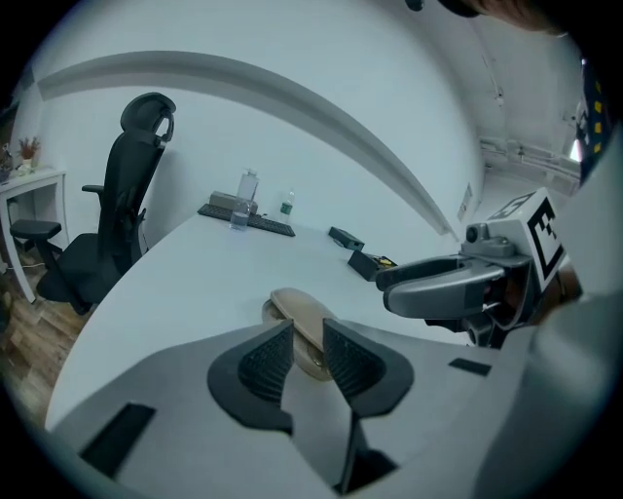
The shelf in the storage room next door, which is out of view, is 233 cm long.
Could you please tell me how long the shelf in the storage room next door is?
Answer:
The shelf in the storage room next door is 233 cm long.
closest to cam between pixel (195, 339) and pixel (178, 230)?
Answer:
pixel (195, 339)
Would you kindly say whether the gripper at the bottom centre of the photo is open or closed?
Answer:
Slightly open.
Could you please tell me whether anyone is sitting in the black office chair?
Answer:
No, nobody is sitting in the black office chair.
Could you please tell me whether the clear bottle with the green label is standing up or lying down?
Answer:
The bottle with the green label is standing upright.
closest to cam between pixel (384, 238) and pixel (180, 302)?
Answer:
pixel (180, 302)
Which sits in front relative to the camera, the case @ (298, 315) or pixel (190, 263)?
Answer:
case @ (298, 315)
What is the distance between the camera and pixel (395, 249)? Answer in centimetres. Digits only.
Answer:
147.5
